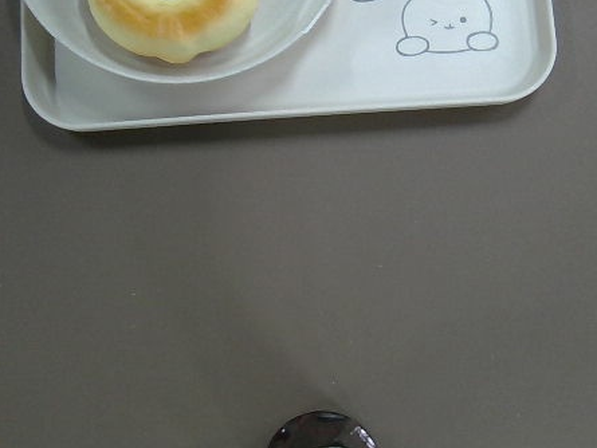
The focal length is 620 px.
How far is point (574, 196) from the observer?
0.359m

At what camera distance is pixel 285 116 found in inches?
14.16

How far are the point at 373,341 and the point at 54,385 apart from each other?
7.13 inches

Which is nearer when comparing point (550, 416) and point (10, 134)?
point (550, 416)

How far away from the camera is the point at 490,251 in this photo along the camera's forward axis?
13.93 inches

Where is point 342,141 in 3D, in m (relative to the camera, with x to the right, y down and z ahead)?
(0.026, -0.048, 0.365)

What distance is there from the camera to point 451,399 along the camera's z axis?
0.341m

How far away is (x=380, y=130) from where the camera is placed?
14.42 inches

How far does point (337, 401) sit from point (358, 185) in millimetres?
123

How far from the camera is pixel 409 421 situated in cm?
33.9

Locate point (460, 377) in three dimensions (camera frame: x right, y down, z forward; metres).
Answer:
(0.091, 0.086, 0.343)

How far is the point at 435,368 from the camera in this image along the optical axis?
34.4cm

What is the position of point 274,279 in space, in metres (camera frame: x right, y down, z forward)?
(-0.014, 0.032, 0.353)

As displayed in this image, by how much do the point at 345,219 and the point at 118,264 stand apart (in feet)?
0.436

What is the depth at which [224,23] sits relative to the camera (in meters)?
0.345

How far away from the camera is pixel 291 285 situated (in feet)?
1.155

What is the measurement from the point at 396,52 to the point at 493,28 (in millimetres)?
59

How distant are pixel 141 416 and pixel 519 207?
0.245 m

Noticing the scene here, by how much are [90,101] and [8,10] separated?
79 mm

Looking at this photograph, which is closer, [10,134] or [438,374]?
[438,374]
